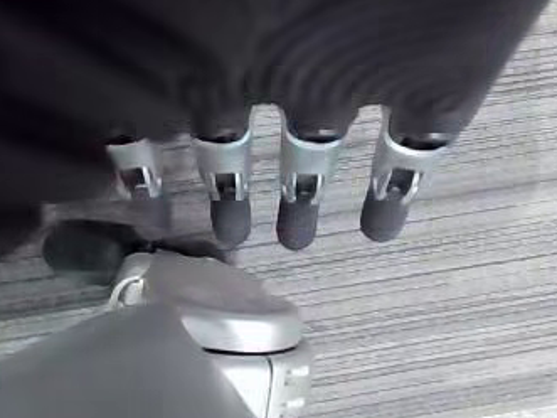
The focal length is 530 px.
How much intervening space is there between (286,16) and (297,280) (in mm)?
523

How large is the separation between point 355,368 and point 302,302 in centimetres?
9.9

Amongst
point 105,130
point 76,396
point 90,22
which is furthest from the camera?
point 76,396

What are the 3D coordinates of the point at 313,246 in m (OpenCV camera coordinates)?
(0.039, 0.042, 0.589)

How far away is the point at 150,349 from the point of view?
0.782ft

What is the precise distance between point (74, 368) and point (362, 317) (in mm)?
429

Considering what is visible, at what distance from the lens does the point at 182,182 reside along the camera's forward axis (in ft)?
1.856

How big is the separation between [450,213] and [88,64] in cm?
55.5

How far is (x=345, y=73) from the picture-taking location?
0.301 feet

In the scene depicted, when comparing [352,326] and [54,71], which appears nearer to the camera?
[54,71]

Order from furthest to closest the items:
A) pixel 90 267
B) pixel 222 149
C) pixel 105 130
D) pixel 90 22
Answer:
pixel 90 267 > pixel 222 149 > pixel 105 130 > pixel 90 22

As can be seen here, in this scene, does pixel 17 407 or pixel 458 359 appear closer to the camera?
pixel 17 407

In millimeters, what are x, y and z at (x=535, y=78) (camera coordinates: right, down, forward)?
(262, -130, 587)

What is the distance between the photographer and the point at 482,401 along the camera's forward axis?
603 millimetres

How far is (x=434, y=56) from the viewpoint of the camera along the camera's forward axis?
90mm

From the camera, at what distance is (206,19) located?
0.075 metres

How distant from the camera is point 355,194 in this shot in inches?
23.12

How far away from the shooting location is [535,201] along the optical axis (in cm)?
59.3

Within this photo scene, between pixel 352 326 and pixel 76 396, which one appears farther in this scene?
pixel 352 326

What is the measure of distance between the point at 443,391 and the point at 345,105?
1.888 feet

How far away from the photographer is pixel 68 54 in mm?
76

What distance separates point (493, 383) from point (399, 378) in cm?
10.7

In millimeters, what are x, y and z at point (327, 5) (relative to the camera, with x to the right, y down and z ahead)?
(6, -27, 76)
